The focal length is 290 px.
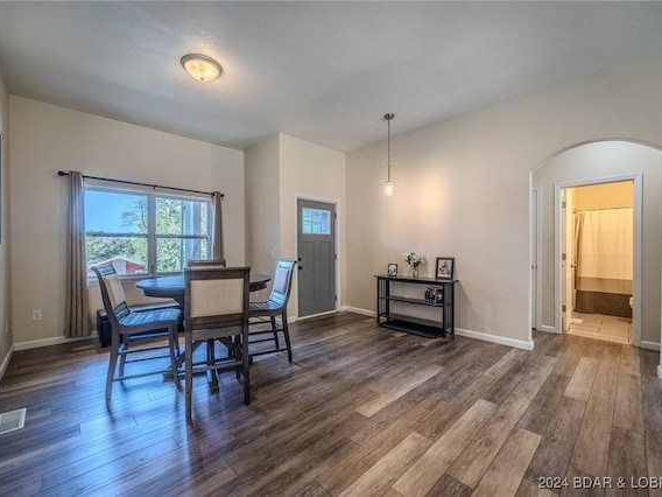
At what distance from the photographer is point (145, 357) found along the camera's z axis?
3.18 metres

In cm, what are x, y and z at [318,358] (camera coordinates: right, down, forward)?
(-13, 118, 312)

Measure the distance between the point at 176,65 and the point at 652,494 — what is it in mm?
4424

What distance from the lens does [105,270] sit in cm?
249

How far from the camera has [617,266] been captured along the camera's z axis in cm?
501

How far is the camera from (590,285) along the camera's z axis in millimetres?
5226

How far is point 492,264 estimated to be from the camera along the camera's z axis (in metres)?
3.67

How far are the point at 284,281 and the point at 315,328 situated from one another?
1.37 m

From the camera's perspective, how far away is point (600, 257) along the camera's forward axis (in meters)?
5.16

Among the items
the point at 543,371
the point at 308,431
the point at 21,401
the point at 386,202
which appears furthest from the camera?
the point at 386,202

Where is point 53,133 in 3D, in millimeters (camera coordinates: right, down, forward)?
(-3403, -1403, 3593)

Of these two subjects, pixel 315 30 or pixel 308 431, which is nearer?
pixel 308 431

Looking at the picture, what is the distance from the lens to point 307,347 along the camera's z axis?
11.4 feet

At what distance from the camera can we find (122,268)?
4108 millimetres

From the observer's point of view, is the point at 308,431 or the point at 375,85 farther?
the point at 375,85

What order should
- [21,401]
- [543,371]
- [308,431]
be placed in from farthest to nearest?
[543,371] > [21,401] > [308,431]

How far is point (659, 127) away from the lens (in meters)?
2.62

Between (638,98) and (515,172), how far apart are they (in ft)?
3.67

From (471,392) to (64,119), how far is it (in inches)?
214

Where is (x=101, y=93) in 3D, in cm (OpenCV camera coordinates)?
(-258, -174, 331)

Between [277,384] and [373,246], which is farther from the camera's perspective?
[373,246]

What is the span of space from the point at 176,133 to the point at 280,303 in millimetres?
3281

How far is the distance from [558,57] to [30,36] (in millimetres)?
4584
